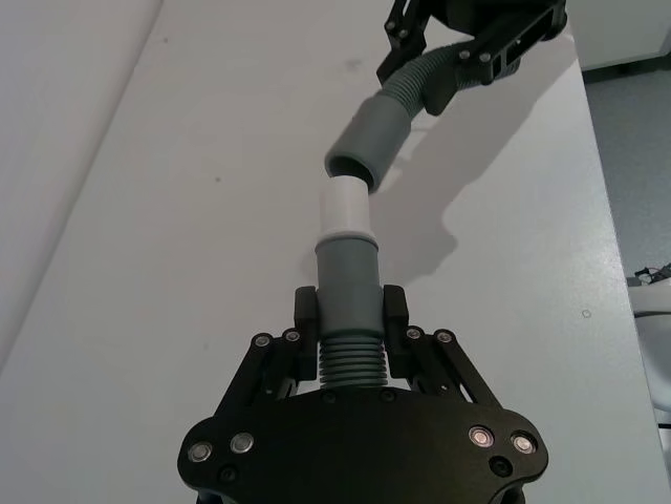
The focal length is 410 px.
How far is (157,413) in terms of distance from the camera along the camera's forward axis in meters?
0.270

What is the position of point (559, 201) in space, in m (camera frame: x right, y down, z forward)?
(0.153, -0.036, 0.279)

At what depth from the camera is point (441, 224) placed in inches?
11.37

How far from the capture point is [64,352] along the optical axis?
30.4 centimetres

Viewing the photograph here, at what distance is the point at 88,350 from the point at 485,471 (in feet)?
1.000

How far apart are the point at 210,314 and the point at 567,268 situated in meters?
0.247

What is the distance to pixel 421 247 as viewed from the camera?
28.4 cm

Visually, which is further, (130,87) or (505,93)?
(130,87)

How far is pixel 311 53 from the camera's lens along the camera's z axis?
0.439 meters

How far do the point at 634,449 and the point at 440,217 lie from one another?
0.170m

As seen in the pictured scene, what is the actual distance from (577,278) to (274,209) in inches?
9.16

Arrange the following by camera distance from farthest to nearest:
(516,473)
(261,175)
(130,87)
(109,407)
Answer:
(130,87), (261,175), (109,407), (516,473)

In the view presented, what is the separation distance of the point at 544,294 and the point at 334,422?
202 mm

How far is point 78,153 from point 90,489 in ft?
1.047

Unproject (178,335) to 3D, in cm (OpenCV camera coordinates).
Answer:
(-11.4, 6.0, 30.1)

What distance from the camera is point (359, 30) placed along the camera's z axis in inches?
17.63

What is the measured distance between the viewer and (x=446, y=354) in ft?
0.441

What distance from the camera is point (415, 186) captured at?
0.309 meters

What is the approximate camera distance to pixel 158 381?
28.3cm

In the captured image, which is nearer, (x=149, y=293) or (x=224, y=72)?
(x=149, y=293)

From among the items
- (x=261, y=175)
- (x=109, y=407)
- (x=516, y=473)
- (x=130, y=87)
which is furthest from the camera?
(x=130, y=87)

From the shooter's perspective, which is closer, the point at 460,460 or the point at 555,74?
the point at 460,460

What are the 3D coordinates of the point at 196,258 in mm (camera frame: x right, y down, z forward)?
(-113, 4, 338)
